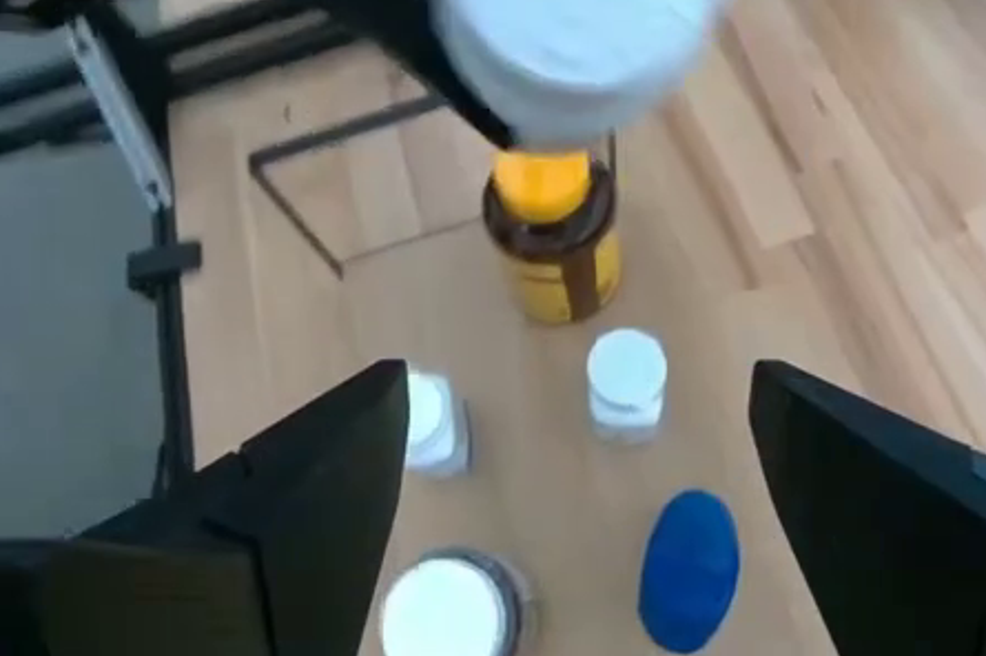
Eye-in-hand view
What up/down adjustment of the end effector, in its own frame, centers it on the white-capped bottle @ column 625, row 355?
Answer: down: 0.117 meters
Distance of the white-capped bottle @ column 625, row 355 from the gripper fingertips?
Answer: 0.263 meters
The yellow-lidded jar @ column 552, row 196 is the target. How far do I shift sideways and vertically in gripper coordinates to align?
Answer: right: 0.004 meters and down: 0.037 meters
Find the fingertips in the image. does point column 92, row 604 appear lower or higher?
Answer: lower
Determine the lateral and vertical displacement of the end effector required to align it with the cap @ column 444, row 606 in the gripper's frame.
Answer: left: 0.043 meters and down: 0.182 meters
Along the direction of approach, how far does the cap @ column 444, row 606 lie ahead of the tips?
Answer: 0.134 meters
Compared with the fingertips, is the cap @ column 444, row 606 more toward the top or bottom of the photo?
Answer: bottom
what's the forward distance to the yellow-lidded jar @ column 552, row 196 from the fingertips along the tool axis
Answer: 0.245 meters
